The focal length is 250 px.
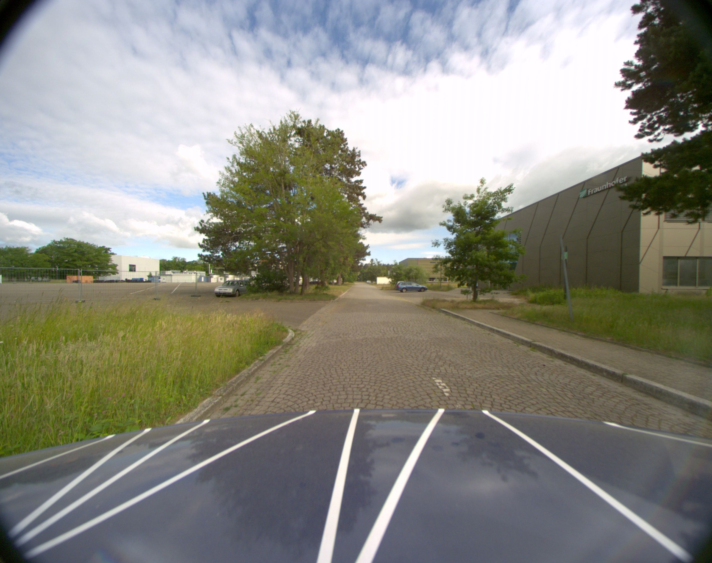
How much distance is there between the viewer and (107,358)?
3.27 meters

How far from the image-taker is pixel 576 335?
6981 mm

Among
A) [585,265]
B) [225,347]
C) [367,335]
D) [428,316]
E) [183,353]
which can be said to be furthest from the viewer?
[585,265]

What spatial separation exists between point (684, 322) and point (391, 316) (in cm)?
909

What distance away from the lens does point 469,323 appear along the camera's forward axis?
9664mm

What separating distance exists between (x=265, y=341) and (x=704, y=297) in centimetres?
2644

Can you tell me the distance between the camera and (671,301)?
1393 centimetres

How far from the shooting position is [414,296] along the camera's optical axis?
27.2m

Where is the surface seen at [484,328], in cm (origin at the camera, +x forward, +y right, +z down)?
(857, 437, 151)

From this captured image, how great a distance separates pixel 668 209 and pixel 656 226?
13349 mm

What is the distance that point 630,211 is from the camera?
913cm

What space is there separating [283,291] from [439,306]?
12.9 meters

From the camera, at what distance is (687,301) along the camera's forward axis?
45.6ft

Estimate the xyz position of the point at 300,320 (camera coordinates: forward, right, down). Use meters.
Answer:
(10.56, -2.40, 1.51)

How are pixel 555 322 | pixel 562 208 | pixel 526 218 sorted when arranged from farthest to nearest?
pixel 526 218 > pixel 562 208 > pixel 555 322

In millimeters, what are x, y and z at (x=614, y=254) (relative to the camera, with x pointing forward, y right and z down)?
(18860, 19393, -2264)

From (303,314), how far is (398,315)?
456 cm

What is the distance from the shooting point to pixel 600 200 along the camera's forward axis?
20.0m

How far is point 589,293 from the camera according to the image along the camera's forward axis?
1731 centimetres

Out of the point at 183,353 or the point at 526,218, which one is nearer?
the point at 183,353

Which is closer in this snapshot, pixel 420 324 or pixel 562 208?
pixel 420 324

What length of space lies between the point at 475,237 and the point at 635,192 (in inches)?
293

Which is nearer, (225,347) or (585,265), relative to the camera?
(225,347)
